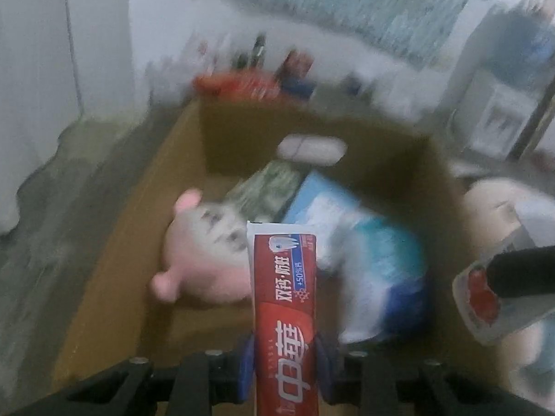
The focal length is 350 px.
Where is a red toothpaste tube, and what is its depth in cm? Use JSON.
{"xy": [284, 260], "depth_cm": 17.4}
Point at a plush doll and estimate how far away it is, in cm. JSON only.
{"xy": [205, 248], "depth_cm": 28.7}
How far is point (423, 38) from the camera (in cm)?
128.1
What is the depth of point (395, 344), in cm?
30.6
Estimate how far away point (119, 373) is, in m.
0.09
